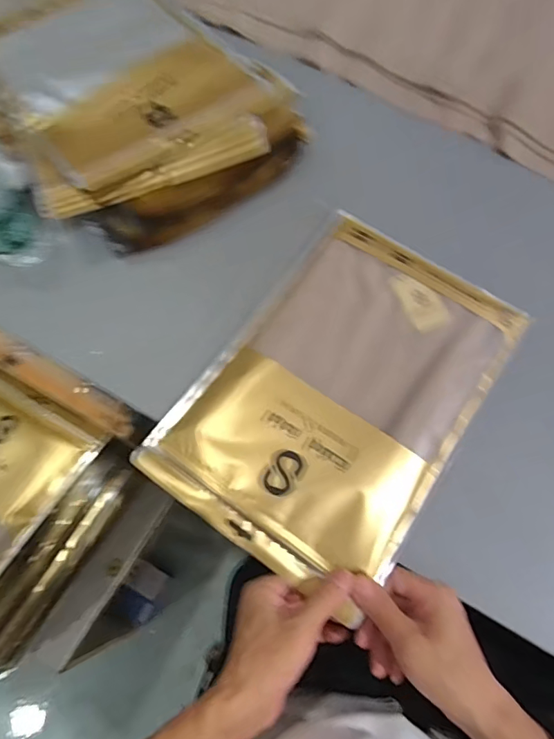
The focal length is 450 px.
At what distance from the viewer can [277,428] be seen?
42.6 cm

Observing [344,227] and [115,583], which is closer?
[344,227]

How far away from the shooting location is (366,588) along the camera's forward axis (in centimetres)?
37.5

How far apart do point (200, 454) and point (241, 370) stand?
0.301 feet

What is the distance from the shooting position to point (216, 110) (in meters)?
0.500

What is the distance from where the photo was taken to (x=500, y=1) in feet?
1.872

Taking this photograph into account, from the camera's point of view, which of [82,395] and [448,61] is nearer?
[82,395]

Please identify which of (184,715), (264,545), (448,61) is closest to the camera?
(184,715)

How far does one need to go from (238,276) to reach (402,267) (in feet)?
0.592

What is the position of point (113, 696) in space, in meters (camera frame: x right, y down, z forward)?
(-0.337, 0.674, 0.931)

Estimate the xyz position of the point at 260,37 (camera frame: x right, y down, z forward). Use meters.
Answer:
(-0.023, -0.459, 0.628)

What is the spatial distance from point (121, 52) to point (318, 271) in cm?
45.6

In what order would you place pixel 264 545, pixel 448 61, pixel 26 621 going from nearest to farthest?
pixel 264 545 → pixel 448 61 → pixel 26 621

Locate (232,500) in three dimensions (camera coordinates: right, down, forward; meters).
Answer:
(-0.040, 0.117, 0.401)

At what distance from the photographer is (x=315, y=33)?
1.978 feet

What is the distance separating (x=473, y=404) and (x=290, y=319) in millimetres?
203

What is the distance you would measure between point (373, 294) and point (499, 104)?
308 mm

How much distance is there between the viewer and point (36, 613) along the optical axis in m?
0.667

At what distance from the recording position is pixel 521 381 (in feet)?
2.392

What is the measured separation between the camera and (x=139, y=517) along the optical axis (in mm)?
772

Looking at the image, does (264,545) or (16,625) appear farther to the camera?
(16,625)

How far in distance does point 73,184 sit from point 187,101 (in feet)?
0.542

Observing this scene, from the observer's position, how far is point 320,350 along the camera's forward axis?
467 millimetres
